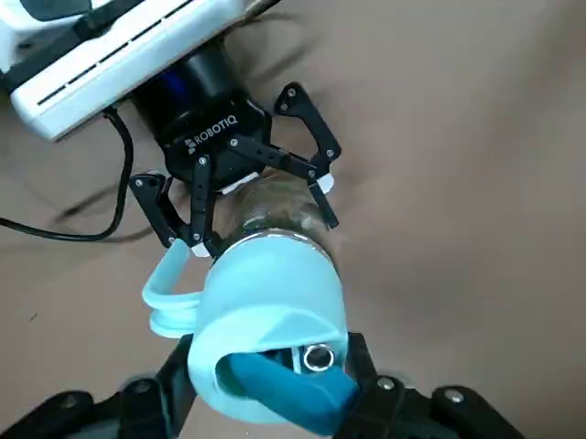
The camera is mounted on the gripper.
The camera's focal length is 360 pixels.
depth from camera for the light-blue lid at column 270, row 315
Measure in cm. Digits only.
11.6
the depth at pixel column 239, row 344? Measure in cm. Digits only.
11.7
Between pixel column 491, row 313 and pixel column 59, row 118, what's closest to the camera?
pixel column 59, row 118
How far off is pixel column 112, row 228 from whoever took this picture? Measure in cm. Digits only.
30.1
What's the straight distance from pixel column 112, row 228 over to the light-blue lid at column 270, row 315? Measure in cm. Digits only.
23.7
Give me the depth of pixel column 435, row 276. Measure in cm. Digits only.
34.6
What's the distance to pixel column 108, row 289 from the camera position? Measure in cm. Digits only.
33.7
